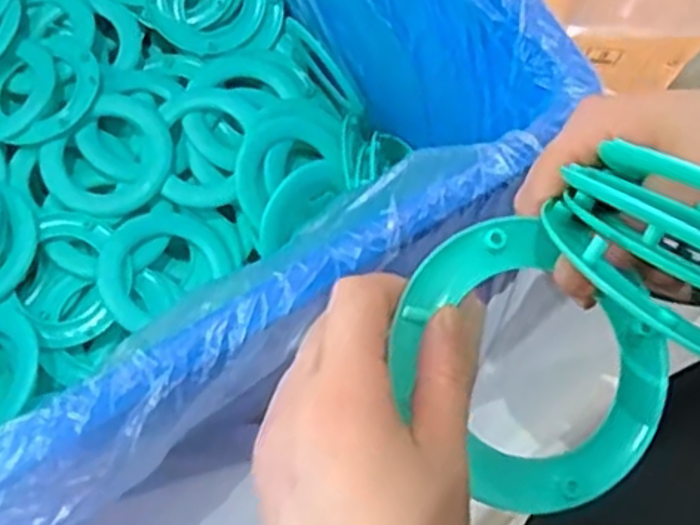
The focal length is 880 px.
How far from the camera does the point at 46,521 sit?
0.380 m

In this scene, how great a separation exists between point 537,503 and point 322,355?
0.099 metres

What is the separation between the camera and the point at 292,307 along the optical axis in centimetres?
40.0

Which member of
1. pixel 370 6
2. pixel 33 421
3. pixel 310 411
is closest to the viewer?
pixel 310 411

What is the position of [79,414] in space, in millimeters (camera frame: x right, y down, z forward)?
(-117, 66, 379)

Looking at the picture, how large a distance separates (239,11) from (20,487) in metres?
0.519

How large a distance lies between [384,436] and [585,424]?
0.179 m

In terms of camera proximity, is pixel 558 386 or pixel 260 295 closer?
pixel 260 295

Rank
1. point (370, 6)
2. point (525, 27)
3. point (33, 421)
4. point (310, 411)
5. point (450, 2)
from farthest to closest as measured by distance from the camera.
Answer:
point (370, 6) > point (450, 2) > point (525, 27) > point (33, 421) > point (310, 411)

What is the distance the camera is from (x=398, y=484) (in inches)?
11.09

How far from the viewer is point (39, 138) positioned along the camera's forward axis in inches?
28.19

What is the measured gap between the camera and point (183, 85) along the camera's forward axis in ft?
2.502

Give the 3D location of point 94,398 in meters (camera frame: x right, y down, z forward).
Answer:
(-0.111, 0.059, 0.382)

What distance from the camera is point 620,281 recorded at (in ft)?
0.946

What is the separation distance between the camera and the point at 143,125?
2.383ft

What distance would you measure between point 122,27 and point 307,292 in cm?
47.6

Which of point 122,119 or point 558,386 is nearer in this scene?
point 558,386

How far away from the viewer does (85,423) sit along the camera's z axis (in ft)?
1.245

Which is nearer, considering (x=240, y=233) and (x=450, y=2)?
(x=450, y=2)

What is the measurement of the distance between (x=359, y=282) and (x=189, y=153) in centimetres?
46.1

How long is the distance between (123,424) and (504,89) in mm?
268

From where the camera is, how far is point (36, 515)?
0.379 metres

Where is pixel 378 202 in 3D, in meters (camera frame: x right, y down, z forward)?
(0.014, -0.029, 0.420)
